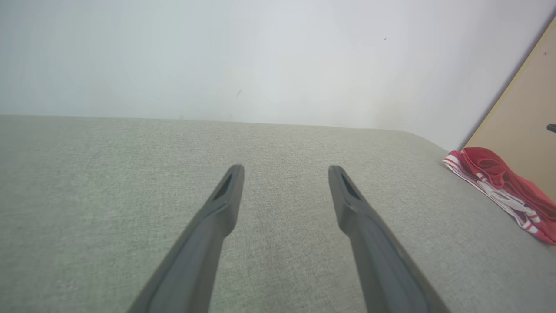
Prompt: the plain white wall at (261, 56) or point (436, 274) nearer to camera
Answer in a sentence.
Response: Of the plain white wall at (261, 56) and point (436, 274), the shallower in depth is point (436, 274).

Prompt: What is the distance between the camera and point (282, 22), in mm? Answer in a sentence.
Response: The estimated depth of point (282, 22) from the camera is 454 mm.

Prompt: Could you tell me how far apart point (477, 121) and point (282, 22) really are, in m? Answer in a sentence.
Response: Going straight from point (477, 121) to point (282, 22) covers 1.224 m.

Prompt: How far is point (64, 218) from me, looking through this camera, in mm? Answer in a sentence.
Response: From the viewpoint of this photo, point (64, 218) is 131 mm away.

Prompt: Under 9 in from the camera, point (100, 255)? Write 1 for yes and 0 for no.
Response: 1

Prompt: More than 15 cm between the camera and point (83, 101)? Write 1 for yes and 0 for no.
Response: 1

